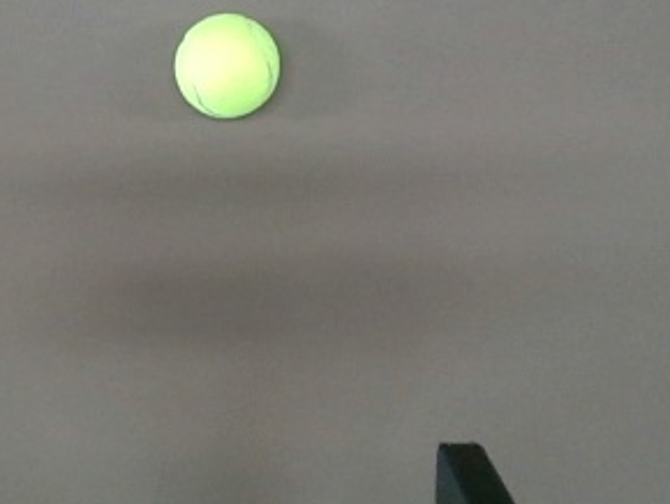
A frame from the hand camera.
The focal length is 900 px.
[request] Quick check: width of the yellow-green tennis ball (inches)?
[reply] It measures about 2.6 inches.
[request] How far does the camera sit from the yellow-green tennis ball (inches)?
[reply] That's 21.8 inches.
